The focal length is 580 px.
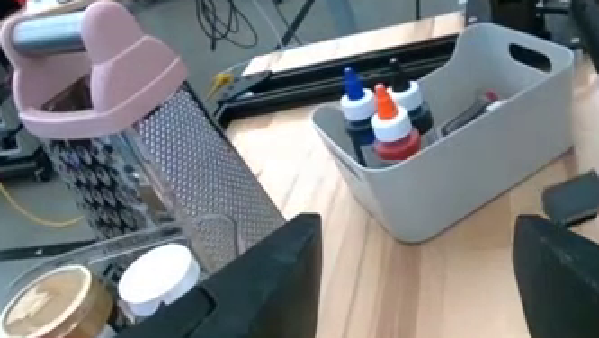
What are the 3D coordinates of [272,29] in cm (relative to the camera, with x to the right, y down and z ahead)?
(-13.8, -75.6, 315.7)

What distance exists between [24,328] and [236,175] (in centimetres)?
16.2

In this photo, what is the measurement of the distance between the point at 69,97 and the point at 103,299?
0.506 feet

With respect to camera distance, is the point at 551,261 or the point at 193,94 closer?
the point at 551,261

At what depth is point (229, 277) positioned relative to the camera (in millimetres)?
80

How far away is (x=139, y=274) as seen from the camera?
354 mm

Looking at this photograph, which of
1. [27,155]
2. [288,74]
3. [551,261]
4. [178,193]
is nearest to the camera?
[551,261]

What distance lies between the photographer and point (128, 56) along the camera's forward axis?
0.368 m

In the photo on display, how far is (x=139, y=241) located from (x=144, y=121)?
81mm

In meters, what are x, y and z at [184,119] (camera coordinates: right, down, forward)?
(-0.076, -0.034, 0.402)

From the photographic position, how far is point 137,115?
0.371 meters

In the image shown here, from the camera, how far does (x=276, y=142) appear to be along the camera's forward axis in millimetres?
655

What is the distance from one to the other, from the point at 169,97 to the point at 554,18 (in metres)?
0.420

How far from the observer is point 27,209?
2.763 metres

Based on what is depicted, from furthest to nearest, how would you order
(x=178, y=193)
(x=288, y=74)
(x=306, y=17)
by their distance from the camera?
(x=306, y=17)
(x=288, y=74)
(x=178, y=193)

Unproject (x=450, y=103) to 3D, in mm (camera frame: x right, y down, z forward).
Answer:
(138, -60, 518)

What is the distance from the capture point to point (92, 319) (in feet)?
1.163

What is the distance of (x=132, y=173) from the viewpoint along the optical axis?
392 mm

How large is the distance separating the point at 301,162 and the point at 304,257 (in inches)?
20.12

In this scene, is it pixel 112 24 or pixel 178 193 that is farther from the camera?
pixel 178 193

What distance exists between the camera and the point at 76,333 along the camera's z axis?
1.138 feet

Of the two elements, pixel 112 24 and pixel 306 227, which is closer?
pixel 306 227

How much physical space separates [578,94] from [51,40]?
1.426ft
